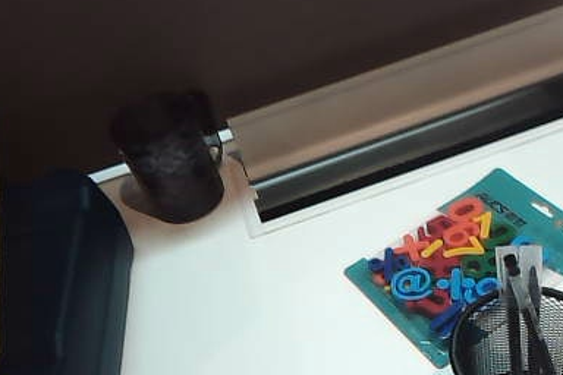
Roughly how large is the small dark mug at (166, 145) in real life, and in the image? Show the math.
Actual size ≈ 12.1 cm
Endpoints: (159, 94), (179, 223)
Size in the image = √((179 - 159)² + (223 - 94)²) = 131 px
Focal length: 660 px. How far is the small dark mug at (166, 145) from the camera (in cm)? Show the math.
Depth = focal length × actual size / size in the image = 660 × 12.1 / 131 = 61.0 cm
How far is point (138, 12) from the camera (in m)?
0.577
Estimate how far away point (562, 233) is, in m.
0.552
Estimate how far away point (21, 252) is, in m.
0.519
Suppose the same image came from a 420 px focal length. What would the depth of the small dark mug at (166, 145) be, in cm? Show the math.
Depth = focal length × actual size / size in the image = 420 × 12.1 / 131 = 38.8 cm
